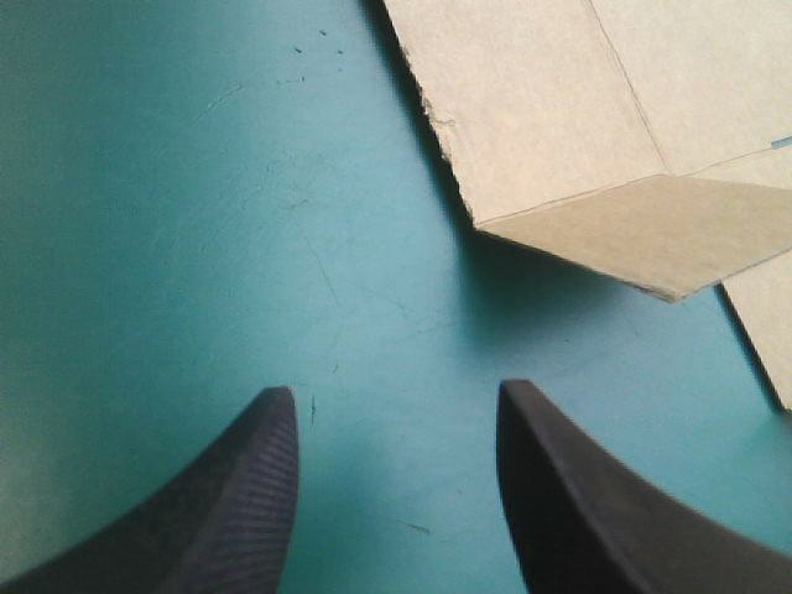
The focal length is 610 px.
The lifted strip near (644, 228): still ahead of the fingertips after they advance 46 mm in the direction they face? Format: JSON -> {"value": true}
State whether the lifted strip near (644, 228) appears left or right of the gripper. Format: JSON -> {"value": "right"}
